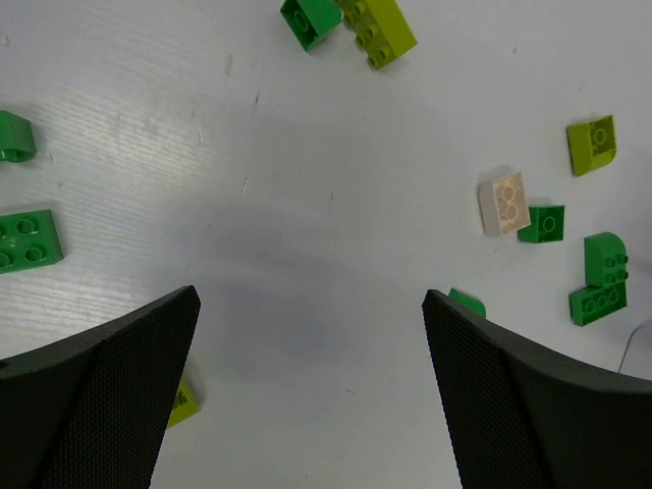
Which of the two, the yellow-green brick at (383,33) or the green lego at (592,140), is farther from the gripper's fingertips right now?
The green lego
The green lego at (592,140) doesn't move. Which direction in the frame, up or down, does the green brick at (31,245) have to travel to reach it?
Up
Hey, the gripper's getting a bit close to the green brick at (31,245) — which way should it scoot sideways to back off?
Right
If the green brick at (31,245) stays put, does the green lego at (592,140) need a nudge closer to the camera or farther from the camera to meet it?
Closer
